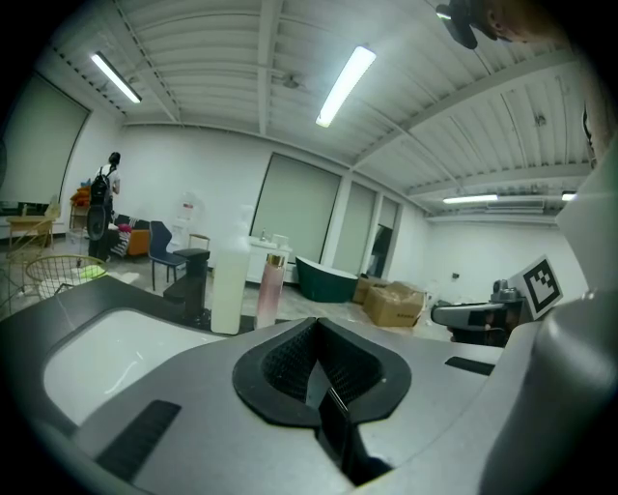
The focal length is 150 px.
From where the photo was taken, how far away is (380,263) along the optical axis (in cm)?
376.7

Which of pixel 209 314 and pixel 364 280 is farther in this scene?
pixel 364 280

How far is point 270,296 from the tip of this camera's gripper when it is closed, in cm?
23.7

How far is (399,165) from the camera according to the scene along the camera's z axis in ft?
8.233

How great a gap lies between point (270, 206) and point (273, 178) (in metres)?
0.581

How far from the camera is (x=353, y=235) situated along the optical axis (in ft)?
10.971

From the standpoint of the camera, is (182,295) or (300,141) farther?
(300,141)

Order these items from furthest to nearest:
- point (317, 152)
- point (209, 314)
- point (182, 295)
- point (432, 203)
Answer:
point (432, 203) > point (317, 152) > point (209, 314) > point (182, 295)

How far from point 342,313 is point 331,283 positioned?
1.708 feet

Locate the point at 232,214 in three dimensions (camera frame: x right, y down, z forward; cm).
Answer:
(-149.7, -61.6, 247.5)

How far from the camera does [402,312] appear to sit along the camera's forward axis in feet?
6.419

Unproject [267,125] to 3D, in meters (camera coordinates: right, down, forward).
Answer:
(-0.821, -2.219, 2.143)

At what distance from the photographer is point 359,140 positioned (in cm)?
221.1

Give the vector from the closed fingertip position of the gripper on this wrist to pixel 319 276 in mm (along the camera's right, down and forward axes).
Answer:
(88, 414, 2252)

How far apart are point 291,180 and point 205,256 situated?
2.909 m

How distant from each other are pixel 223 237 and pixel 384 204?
3797mm

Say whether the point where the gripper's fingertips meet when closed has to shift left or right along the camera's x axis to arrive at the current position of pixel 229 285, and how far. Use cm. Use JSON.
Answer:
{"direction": "left", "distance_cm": 17.9}

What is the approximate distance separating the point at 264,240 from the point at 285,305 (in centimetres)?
126.1

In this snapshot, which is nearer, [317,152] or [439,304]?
[317,152]

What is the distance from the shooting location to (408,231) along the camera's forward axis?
11.946 feet

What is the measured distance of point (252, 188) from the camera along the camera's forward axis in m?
2.551

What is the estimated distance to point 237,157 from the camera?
2376mm

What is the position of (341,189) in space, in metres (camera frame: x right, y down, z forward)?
(0.620, -1.293, 3.083)

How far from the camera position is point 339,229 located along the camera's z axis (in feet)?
10.293

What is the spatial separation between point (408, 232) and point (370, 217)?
1.305 meters

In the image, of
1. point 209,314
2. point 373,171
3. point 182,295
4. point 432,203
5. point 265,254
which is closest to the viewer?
point 182,295

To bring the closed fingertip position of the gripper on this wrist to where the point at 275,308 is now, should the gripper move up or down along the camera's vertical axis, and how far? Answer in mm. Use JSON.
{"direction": "down", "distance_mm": 94}
